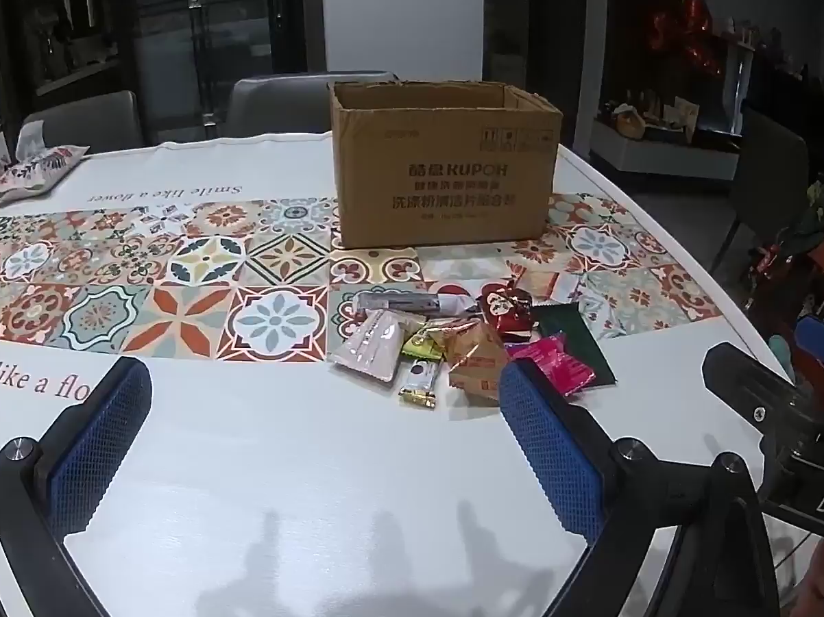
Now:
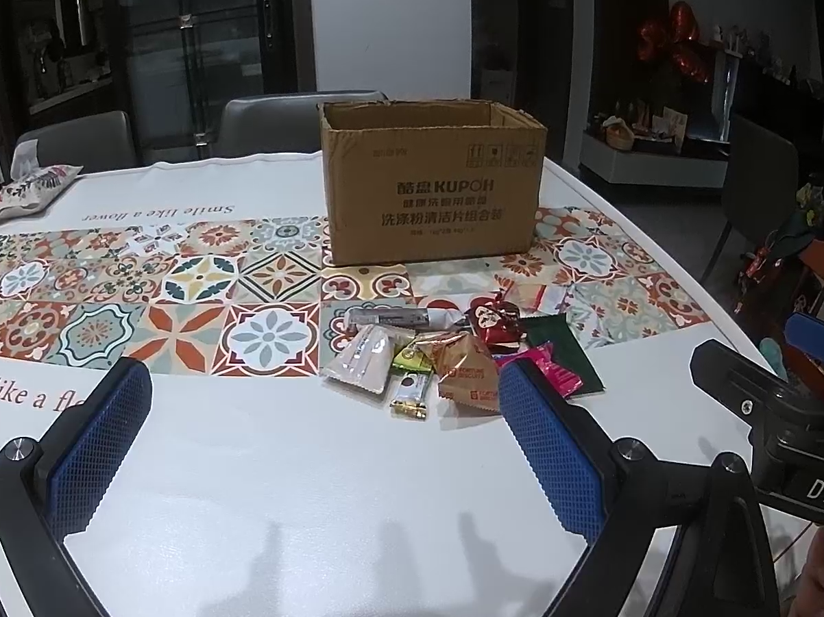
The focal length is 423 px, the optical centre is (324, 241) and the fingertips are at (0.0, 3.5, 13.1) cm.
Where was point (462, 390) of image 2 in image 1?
[473, 380]
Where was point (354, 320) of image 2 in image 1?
[363, 304]
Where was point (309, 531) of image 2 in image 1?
[308, 522]
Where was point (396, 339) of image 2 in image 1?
[406, 325]
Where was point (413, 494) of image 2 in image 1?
[416, 485]
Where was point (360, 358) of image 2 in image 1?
[369, 344]
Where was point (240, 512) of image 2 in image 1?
[239, 503]
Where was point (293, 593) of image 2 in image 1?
[291, 583]
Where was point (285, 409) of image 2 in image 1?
[289, 397]
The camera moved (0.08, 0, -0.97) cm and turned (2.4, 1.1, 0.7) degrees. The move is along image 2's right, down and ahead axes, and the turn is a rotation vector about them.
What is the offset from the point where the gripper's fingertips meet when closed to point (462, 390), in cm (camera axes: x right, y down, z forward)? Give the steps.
Same point in image 1: (473, 380)
Lens distortion: too large to triangulate
Depth ≈ 26.5 cm
Right of the camera ≈ 9.4 cm
Down from the camera ≈ 10.2 cm
Offset = (right, down, depth) − fingertips = (9.4, 10.2, 26.5) − (0.0, 3.5, 13.1) = (9.4, 6.7, 13.4) cm
Between the fingers? no
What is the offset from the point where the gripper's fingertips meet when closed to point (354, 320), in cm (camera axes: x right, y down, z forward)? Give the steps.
Same point in image 1: (363, 304)
Lens distortion: small
With the camera's turn undone = (363, 304) rotated by (-2.4, -1.1, -0.7) degrees = (356, 322)
Parallax in x = 356 − 354 = 2 px, too small to triangulate
Depth ≈ 35.8 cm
Right of the camera = (x − centre x) × depth ÷ focal length = (354 − 324) × 35.8 ÷ 423 = 2.5 cm
Down from the camera = (y − centre y) × depth ÷ focal length = (320 − 241) × 35.8 ÷ 423 = 6.7 cm
Offset = (right, down, depth) − fingertips = (2.5, 6.7, 35.8) − (0.0, 3.5, 13.1) = (2.5, 3.2, 22.7) cm
Between the fingers? no
